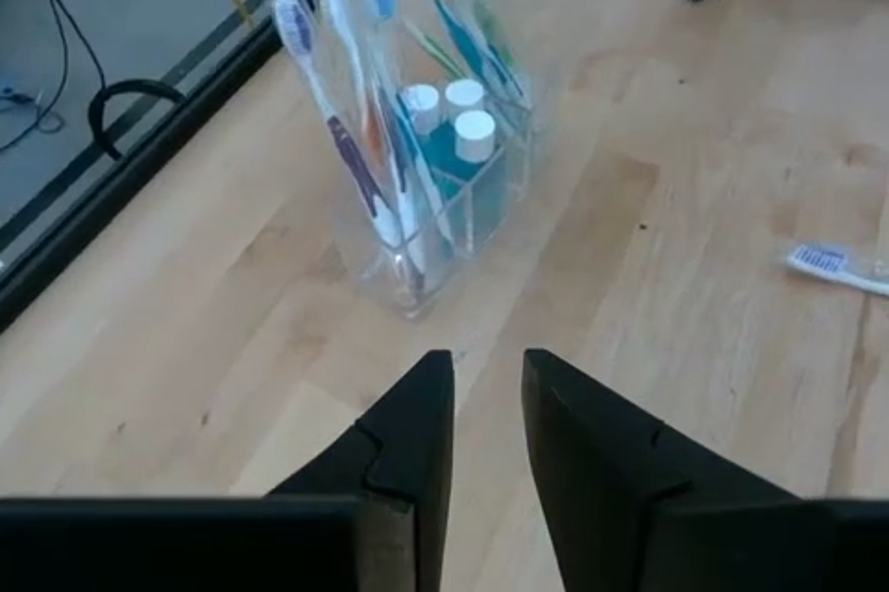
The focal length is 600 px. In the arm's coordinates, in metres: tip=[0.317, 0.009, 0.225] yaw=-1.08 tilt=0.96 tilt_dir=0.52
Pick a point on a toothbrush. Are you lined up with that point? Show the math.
Toothbrush: pixel (819, 259)
Going straight down, the gripper lands at: (469, 566)
Offset right in the picture ~ 0.220 m
Offset up in the picture ~ 0.164 m
Picture right, in the arm's axes = (cos(yaw), sin(yaw)) = (cos(-1.08), sin(-1.08)) = (0.471, -0.882)
Picture up, in the arm's axes = (-sin(yaw), cos(yaw)) = (0.882, 0.471)
Move = offset right * picture right + offset up * picture up = 0.220 * (0.471, -0.882) + 0.164 * (0.882, 0.471) = (0.248, -0.117) m
Goal = tip + move = (0.317, 0.009) + (0.248, -0.117) = (0.565, -0.108) m
Length of the move = sqrt(0.248**2 + (-0.117)**2) = 0.274 m
Lined up (within 0.02 m)? 0.274 >= 0.02, so no
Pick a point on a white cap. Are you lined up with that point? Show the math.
White cap: pixel (474, 121)
Going straight down, the gripper lands at: (469, 566)
Offset right in the picture ~ 0.009 m
Offset up in the picture ~ 0.210 m
Picture right, in the arm's axes = (cos(yaw), sin(yaw)) = (cos(-1.08), sin(-1.08)) = (0.471, -0.882)
Picture up, in the arm's axes = (-sin(yaw), cos(yaw)) = (0.882, 0.471)
Move = offset right * picture right + offset up * picture up = 0.009 * (0.471, -0.882) + 0.210 * (0.882, 0.471) = (0.189, 0.091) m
Goal = tip + move = (0.317, 0.009) + (0.189, 0.091) = (0.506, 0.100) m
Length of the move = sqrt(0.189**2 + 0.091**2) = 0.210 m
Lined up (within 0.02 m)? 0.210 >= 0.02, so no
